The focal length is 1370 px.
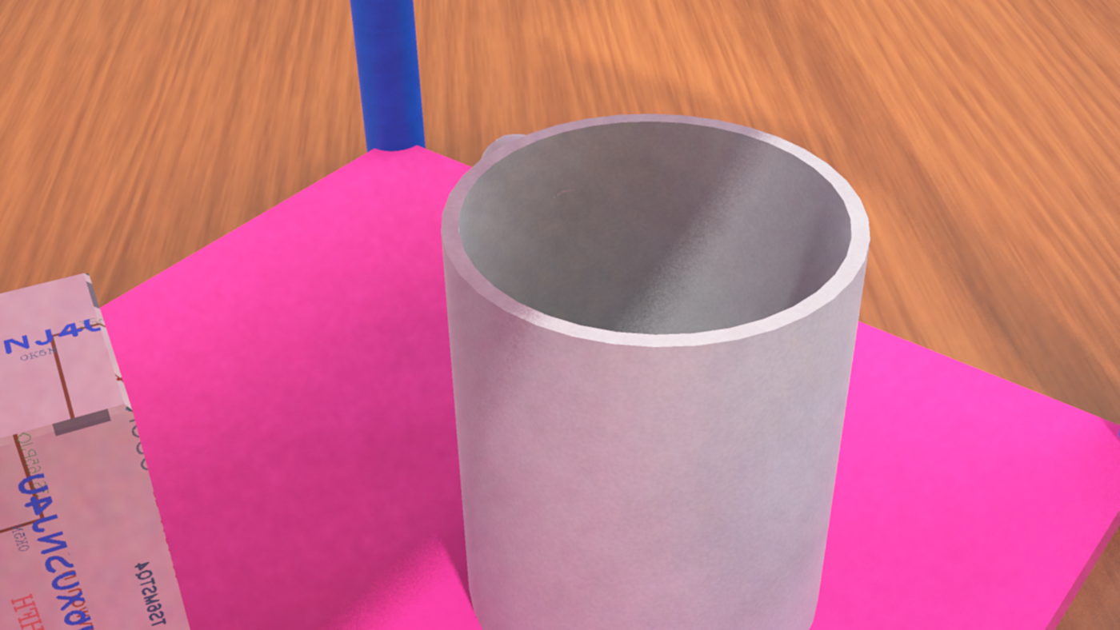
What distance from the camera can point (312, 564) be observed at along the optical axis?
29.3 cm

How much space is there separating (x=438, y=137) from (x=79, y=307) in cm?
25.3

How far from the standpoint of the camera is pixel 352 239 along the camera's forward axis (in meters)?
0.393

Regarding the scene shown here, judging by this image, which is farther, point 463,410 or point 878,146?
point 878,146

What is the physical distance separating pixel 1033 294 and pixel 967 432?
0.078 meters

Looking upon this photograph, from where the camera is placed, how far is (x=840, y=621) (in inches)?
10.94

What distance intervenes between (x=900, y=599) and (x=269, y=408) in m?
0.154

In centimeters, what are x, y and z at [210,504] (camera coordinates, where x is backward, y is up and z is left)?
(-30.8, -4.2, 7.8)

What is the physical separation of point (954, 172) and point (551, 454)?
25.5cm

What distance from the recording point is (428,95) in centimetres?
48.4

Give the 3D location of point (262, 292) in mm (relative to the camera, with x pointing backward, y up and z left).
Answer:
(-373, 6, 81)

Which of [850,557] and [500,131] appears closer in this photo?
[850,557]

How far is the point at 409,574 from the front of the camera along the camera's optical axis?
11.41 inches

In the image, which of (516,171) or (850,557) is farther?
(850,557)

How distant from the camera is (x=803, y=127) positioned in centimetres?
46.1

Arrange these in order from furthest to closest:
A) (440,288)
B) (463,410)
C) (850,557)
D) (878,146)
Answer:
(878,146)
(440,288)
(850,557)
(463,410)

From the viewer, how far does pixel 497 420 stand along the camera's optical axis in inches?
9.14

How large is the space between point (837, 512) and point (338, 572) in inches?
4.30

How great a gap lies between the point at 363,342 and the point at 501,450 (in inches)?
4.97

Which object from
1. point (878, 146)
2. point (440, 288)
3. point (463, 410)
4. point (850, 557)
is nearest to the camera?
point (463, 410)

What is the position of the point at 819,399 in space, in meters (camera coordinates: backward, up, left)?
(-0.229, -0.014, -0.043)

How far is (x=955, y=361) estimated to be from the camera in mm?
344

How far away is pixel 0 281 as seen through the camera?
39.6 centimetres
